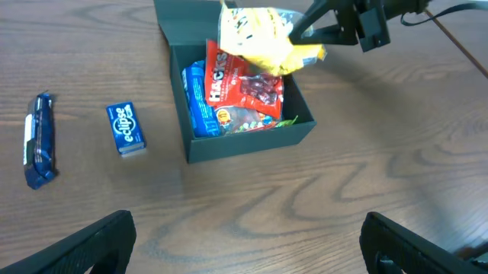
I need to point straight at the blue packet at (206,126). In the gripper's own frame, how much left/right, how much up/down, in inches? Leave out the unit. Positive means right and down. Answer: -2.4, 3.2
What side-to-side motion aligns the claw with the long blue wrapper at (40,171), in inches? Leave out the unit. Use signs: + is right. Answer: -10.4
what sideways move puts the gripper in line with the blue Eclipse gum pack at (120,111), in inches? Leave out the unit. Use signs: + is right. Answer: -7.6
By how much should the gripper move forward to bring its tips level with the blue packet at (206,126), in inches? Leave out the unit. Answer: 10.9
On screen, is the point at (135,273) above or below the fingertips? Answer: below
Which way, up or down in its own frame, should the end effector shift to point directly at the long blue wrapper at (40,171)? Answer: down
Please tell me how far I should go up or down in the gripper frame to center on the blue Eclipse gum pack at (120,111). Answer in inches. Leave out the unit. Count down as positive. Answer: 2.4
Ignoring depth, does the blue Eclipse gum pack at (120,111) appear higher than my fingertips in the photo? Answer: yes
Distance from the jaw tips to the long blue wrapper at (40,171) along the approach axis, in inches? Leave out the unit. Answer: 7.5
